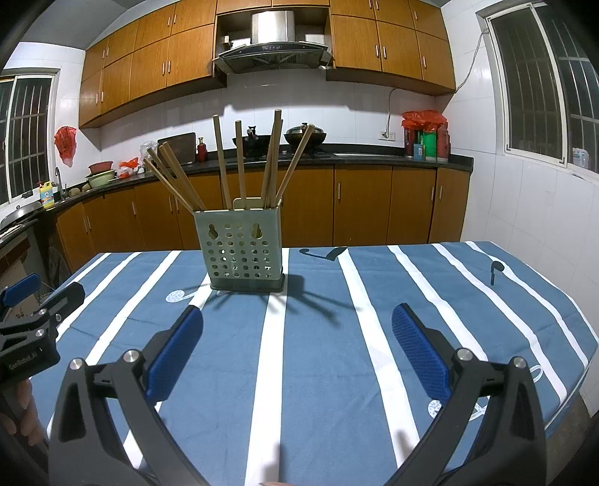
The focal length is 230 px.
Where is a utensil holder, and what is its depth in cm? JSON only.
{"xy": [242, 248], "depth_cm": 34.6}
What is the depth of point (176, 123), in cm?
174.9
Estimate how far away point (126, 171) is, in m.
1.733
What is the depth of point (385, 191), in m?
1.508
